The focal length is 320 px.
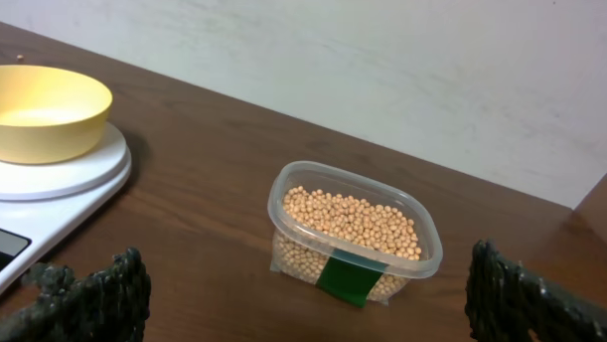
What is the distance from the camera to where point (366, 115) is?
1.984 feet

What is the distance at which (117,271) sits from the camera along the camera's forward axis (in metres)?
0.085

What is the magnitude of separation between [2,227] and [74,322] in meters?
0.246

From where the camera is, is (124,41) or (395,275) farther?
(124,41)

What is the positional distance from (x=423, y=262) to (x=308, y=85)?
40.8 centimetres

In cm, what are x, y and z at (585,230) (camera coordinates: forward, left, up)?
(56.2, -49.4, -10.3)

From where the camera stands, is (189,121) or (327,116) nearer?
(189,121)

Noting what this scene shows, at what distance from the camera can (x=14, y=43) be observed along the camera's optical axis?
558 mm

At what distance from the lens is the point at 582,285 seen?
41.1 centimetres

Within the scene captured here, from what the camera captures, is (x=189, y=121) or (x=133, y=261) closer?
(x=133, y=261)

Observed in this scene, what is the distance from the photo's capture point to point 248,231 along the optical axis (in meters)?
0.334

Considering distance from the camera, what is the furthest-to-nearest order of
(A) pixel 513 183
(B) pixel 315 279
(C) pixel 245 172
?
(A) pixel 513 183 → (C) pixel 245 172 → (B) pixel 315 279

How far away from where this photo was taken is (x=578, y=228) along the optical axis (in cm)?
56.0

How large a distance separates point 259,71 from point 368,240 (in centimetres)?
40.4

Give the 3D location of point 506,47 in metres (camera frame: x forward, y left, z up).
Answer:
(0.525, -0.333, 0.204)

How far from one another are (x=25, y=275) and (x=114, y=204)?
0.107 metres

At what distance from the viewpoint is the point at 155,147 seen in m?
0.413

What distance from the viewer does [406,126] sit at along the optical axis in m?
0.607

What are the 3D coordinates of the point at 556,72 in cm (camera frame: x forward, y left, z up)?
(53.6, -42.5, 16.6)

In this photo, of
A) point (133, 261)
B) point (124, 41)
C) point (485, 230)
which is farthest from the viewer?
point (124, 41)

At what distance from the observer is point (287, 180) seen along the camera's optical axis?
308mm

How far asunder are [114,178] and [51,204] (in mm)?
55

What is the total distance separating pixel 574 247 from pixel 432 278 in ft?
1.057
